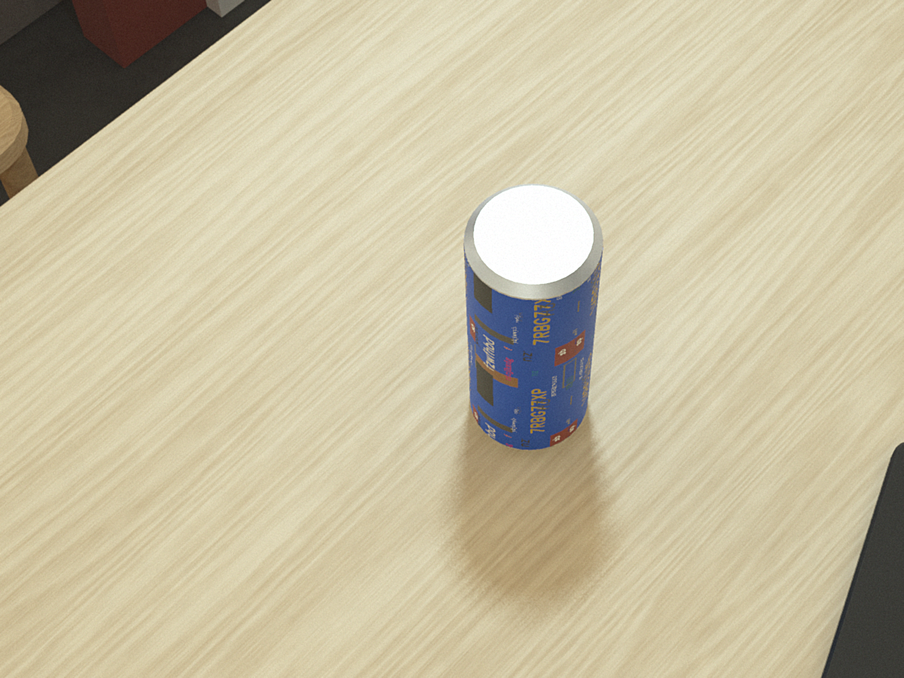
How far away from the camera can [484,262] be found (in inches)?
22.58

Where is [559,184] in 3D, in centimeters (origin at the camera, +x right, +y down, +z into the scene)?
(5.3, -7.6, 75.7)

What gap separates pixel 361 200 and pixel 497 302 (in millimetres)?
194

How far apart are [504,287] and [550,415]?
9.9 cm

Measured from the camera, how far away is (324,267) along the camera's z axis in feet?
2.413

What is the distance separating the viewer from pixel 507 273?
0.571 metres

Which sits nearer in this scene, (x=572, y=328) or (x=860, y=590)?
(x=572, y=328)

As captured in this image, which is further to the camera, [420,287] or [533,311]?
[420,287]

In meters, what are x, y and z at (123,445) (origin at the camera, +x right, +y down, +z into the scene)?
(-0.148, 0.048, 0.689)

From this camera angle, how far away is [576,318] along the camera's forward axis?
0.592 metres

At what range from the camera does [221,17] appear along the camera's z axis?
6.057 feet

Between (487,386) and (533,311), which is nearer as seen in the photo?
(533,311)

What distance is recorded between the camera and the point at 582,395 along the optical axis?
65.9 centimetres

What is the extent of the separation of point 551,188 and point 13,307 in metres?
0.286

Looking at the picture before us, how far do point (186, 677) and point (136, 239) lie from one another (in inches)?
8.83

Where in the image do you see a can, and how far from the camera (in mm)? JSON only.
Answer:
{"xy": [531, 313], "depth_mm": 578}

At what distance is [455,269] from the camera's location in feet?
2.404

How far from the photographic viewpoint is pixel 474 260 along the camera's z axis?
57.7 cm
